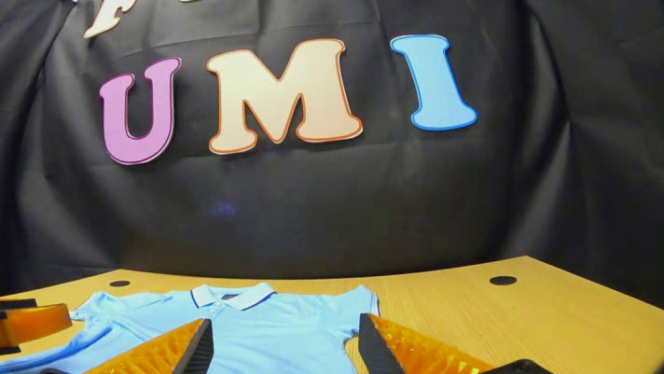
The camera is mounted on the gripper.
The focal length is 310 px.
[request] Distance, the spot at (281, 101) to the spot at (339, 177) in cm? Format: JSON
[reply] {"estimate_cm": 24.3}
[request] What's the spatial distance between the spot at (429, 317) and the spot at (330, 46) in cm? Format: JSON
[reply] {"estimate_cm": 68.6}
[request] the depth at the spot at (281, 101) in cm? Format: JSON
[reply] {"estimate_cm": 65.9}
